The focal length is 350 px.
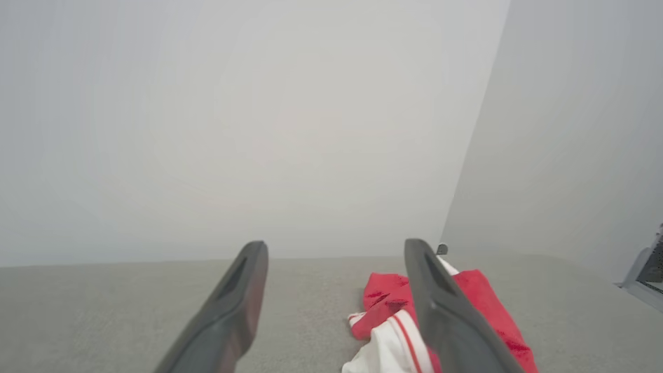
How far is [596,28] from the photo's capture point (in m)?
0.798

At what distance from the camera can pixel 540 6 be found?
737mm

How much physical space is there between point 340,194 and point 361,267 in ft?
0.817

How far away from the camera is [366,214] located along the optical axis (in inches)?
30.07

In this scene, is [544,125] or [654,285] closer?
[544,125]

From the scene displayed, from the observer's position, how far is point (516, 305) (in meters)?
0.460

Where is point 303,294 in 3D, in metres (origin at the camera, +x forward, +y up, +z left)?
(0.416, -0.132, 0.034)

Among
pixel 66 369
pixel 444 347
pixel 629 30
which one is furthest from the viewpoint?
pixel 629 30

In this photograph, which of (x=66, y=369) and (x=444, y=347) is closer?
(x=444, y=347)

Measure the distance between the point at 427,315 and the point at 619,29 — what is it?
109.2 centimetres

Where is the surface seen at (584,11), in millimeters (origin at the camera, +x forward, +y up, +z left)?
(772, 406, -585)

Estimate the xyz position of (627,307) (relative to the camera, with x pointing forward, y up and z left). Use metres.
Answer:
(0.523, -0.194, -0.475)

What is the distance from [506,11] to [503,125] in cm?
26.6

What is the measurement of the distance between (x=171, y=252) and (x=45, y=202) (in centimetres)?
21.7

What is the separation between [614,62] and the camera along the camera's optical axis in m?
0.849

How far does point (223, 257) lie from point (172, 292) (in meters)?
0.314

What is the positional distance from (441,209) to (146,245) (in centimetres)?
63.3

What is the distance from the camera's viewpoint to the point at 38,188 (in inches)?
22.01

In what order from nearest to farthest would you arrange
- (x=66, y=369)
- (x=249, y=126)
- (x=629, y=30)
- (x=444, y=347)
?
(x=444, y=347)
(x=66, y=369)
(x=249, y=126)
(x=629, y=30)

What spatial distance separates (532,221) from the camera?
39.16 inches

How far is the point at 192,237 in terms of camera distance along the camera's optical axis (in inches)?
26.29

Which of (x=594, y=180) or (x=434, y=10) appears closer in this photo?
(x=434, y=10)

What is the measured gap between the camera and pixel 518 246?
101.9 centimetres
